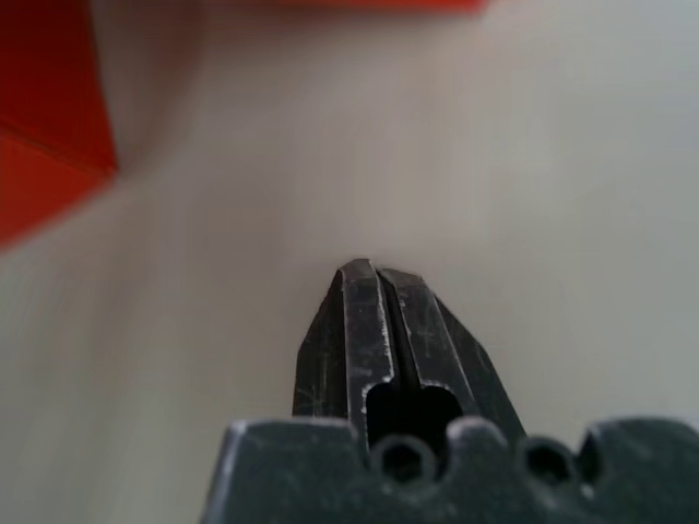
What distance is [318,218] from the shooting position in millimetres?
108

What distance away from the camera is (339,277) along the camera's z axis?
0.270 ft

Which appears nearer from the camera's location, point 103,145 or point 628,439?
point 628,439

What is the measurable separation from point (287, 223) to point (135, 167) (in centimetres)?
5.5

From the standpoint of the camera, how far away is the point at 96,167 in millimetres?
120

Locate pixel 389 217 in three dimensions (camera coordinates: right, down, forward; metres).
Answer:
(0.010, -0.010, 0.105)

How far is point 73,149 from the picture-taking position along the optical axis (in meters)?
0.113

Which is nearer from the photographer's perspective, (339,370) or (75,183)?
(339,370)

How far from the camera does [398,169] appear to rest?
10.7 centimetres

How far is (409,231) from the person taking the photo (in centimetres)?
10.3

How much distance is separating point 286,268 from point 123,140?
7.1cm

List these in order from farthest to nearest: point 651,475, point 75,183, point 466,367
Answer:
point 75,183, point 466,367, point 651,475

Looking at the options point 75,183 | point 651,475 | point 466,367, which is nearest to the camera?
point 651,475

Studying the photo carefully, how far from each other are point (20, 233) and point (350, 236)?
0.327ft

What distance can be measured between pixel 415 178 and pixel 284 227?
0.035 metres

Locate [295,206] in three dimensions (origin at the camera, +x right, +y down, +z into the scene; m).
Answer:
(-0.013, -0.014, 0.110)

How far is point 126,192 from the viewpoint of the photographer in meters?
0.125

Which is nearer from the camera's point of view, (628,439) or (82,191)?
(628,439)

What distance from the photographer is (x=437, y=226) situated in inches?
4.03

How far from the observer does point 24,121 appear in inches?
3.99

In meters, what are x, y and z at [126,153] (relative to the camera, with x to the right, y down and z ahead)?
(-0.067, -0.033, 0.130)

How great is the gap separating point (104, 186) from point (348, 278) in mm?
90
